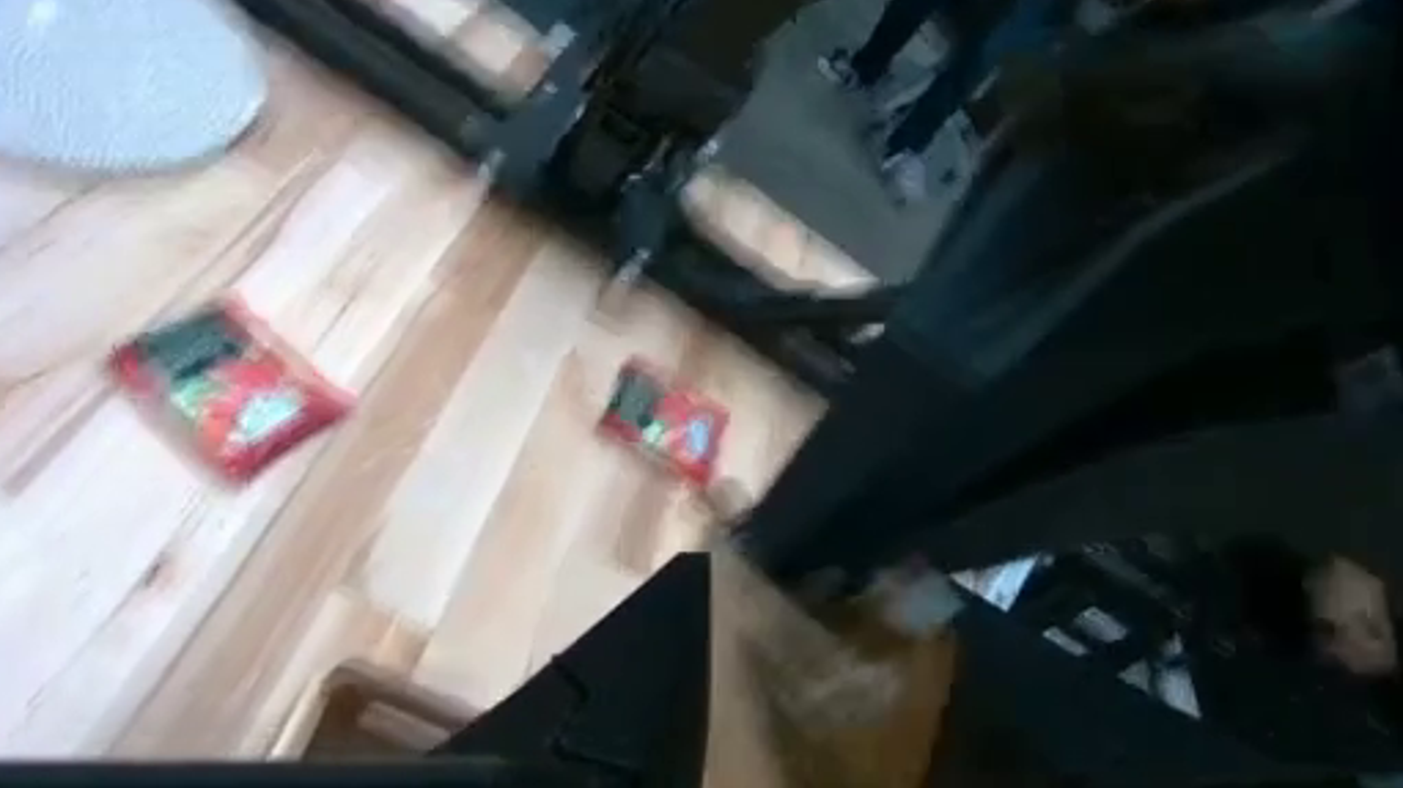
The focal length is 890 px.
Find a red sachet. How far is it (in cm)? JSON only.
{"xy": [204, 372], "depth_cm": 37.9}
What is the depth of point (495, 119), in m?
0.575
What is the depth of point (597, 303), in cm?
55.7
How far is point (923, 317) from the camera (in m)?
0.116
